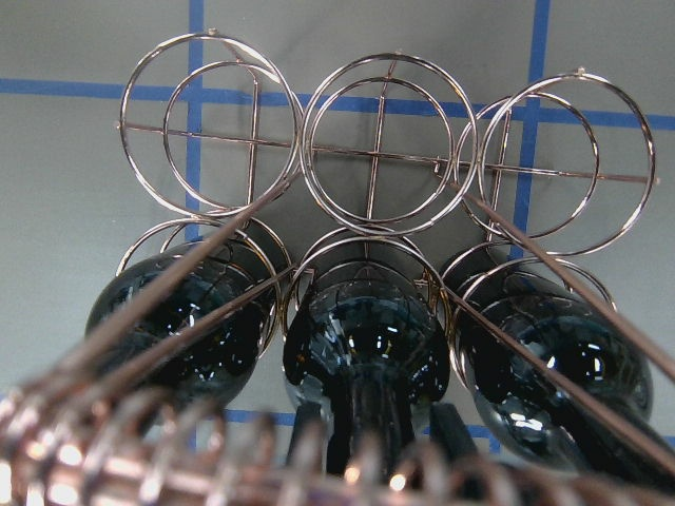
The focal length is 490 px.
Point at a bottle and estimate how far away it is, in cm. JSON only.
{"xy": [366, 355], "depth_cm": 17.8}
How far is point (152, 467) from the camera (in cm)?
11.1
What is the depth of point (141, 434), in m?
0.142
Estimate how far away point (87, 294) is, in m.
0.365
